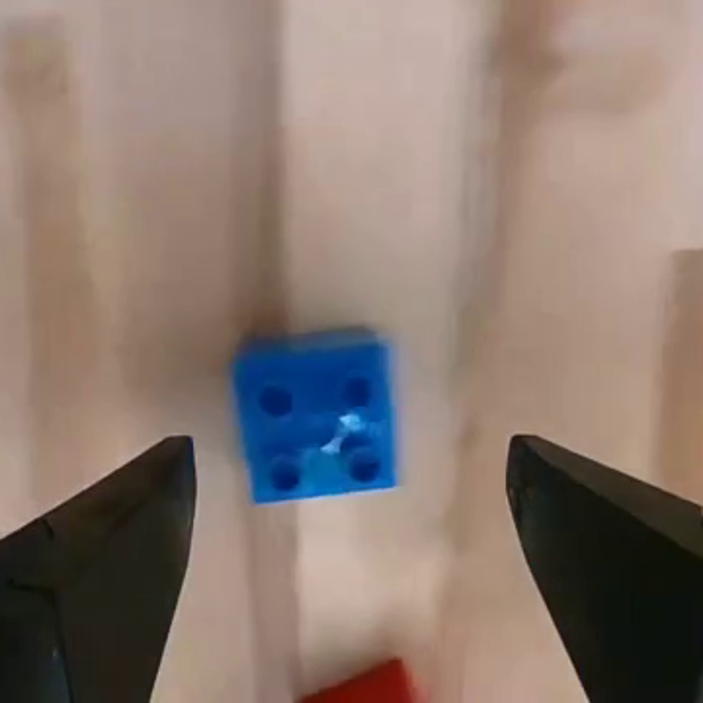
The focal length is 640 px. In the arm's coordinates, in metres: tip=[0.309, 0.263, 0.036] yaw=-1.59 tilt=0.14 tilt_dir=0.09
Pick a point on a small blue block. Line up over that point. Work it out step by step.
Small blue block: at (317, 414)
Going straight down, the gripper lands at: (352, 423)
Gap right in the picture ≈ -0.007 m
Gap up in the picture ≈ 0.002 m
Picture right, in the arm's axes = (cos(yaw), sin(yaw)) = (cos(-1.59), sin(-1.59)) = (-0.019, -1.000)
Picture up, in the arm's axes = (-sin(yaw), cos(yaw)) = (1.000, -0.019)
Move = gap right * picture right + gap up * picture up = -0.007 * (-0.019, -1.000) + 0.002 * (1.000, -0.019) = (0.002, 0.007) m
New position = tip + move = (0.309, 0.263) + (0.002, 0.007) = (0.311, 0.270) m
Distance to move = sqrt(0.002^2 + 0.007^2) = 0.007 m
Lined up before the move (within 0.02 m)? 0.007 < 0.02, so yes
